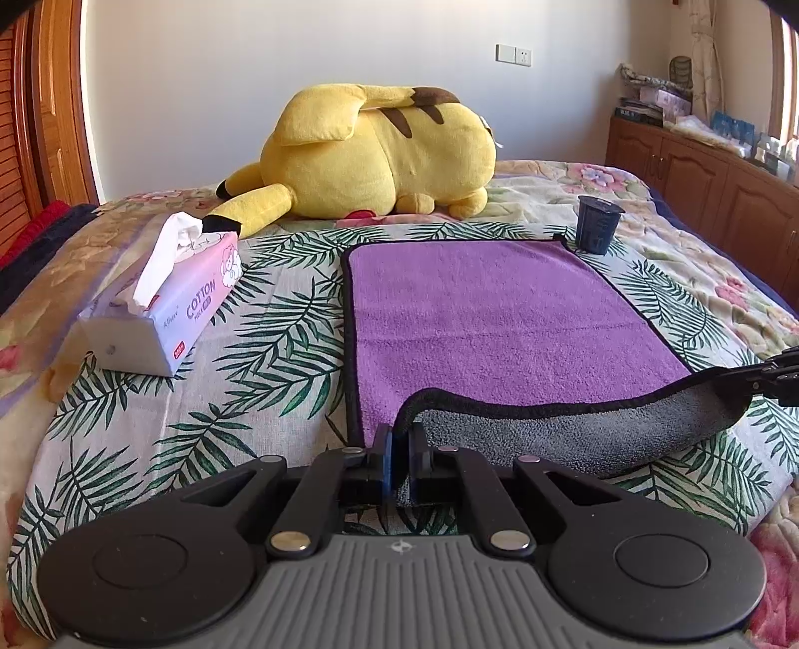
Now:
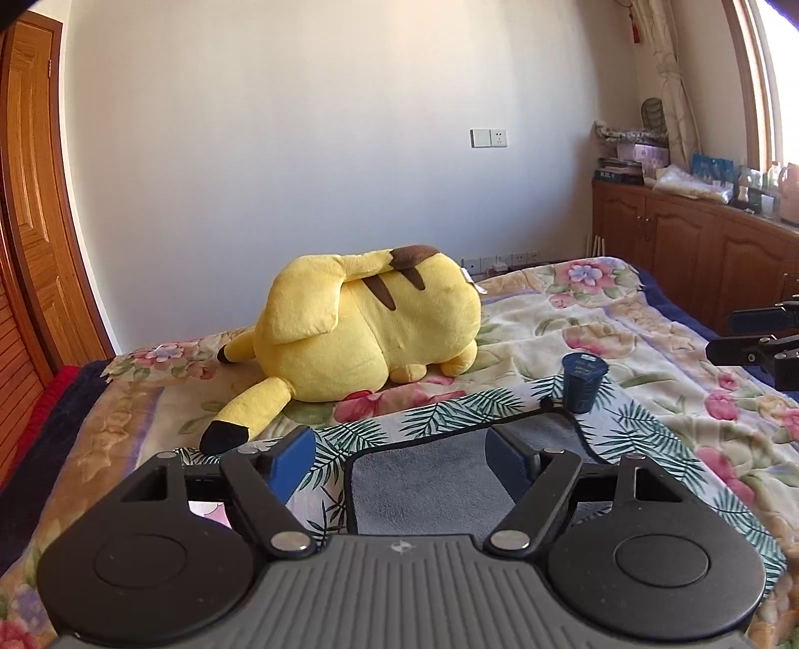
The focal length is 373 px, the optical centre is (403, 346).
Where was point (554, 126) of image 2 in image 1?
[580, 58]
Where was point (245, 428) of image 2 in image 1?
[238, 223]
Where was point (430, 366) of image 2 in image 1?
[438, 204]
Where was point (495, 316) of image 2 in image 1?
[506, 186]
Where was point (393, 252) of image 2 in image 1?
[416, 89]
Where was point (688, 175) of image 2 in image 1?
[708, 128]
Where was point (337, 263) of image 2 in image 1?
[359, 88]
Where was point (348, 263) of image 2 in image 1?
[370, 90]
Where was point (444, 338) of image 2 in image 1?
[457, 172]
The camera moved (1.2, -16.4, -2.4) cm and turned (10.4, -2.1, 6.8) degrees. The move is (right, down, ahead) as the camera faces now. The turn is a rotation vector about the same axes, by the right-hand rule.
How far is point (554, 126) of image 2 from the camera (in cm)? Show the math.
In image 1: (580, 58)
Lens distortion: too large to triangulate
Depth by eye ~ 138.9 cm
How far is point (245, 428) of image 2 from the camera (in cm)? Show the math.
In image 1: (238, 223)
Lens distortion: too large to triangulate
Depth by eye ~ 46.9 cm
